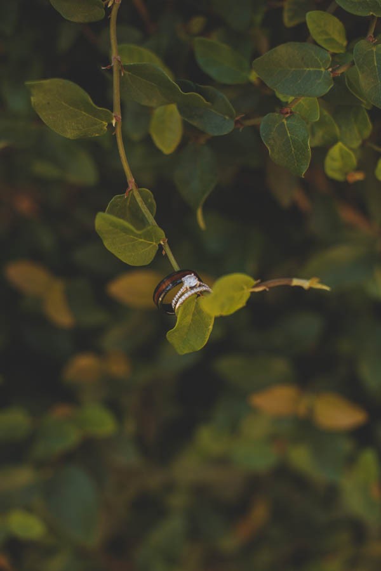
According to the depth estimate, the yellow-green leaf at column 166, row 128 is 0.44 meters from the camera.
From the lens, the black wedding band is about 0.36 meters away.
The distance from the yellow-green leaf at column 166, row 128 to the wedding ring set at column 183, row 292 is 0.12 meters.
